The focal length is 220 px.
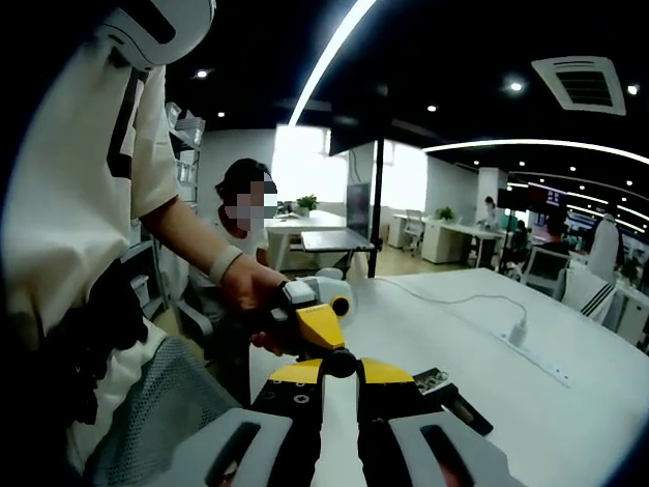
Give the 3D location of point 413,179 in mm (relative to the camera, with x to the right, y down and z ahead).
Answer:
(2008, -1480, 4591)

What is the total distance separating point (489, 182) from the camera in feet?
12.670

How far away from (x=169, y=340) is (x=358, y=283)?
24.89 inches

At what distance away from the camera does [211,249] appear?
12.55 inches

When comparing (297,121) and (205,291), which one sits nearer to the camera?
(205,291)

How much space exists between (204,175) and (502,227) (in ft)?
18.429

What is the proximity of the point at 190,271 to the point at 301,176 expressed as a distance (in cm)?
361.6

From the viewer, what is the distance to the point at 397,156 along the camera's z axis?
4.435m

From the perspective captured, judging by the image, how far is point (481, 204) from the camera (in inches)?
160.91

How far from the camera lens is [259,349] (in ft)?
1.243

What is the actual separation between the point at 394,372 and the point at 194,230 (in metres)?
0.349

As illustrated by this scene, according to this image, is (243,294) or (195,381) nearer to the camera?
(195,381)

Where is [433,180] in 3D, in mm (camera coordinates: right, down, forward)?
(2578, -1541, 4676)

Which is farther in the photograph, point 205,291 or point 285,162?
point 285,162

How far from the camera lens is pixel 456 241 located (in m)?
3.539

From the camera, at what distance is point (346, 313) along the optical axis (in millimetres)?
262

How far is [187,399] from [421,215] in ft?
15.166

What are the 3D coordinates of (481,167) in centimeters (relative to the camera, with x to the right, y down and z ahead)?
(370.5, -189.7, 404.8)

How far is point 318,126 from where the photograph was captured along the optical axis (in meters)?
4.001

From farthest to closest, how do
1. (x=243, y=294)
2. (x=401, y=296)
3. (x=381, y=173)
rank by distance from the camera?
1. (x=381, y=173)
2. (x=401, y=296)
3. (x=243, y=294)

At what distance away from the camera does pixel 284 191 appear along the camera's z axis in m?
4.119

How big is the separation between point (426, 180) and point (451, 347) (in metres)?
5.076

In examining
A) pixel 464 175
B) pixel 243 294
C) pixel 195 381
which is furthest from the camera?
pixel 464 175
